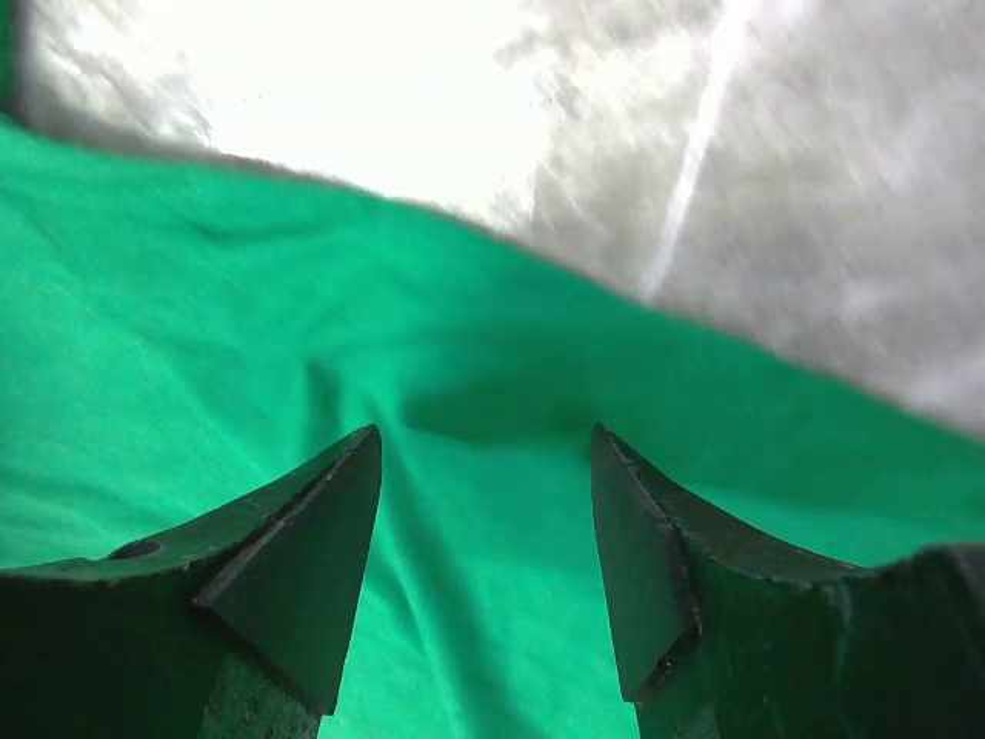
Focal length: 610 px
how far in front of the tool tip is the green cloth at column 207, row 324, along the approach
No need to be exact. About 0.03 m, forward only.
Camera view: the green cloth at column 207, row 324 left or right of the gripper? The green cloth at column 207, row 324? left.
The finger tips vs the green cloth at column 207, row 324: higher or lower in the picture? The finger tips are lower in the picture.
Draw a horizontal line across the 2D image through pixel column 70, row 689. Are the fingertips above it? Yes.
